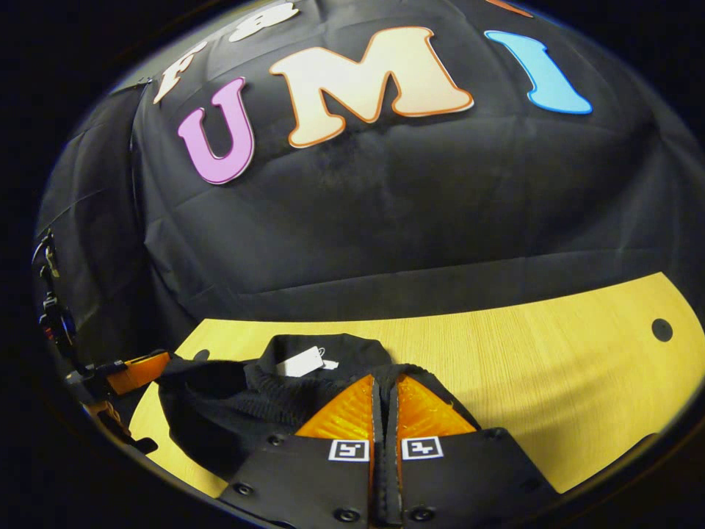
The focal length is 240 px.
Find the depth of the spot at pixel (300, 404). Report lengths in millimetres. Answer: roughly 152 millimetres
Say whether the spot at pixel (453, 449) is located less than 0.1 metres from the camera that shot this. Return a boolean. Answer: true
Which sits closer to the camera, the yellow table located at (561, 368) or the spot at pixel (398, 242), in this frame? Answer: the yellow table located at (561, 368)
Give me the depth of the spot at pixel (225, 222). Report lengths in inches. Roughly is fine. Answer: roughly 23 inches
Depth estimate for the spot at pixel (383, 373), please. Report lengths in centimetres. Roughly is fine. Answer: roughly 13 centimetres
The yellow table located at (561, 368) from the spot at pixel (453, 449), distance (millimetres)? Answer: roughly 230 millimetres
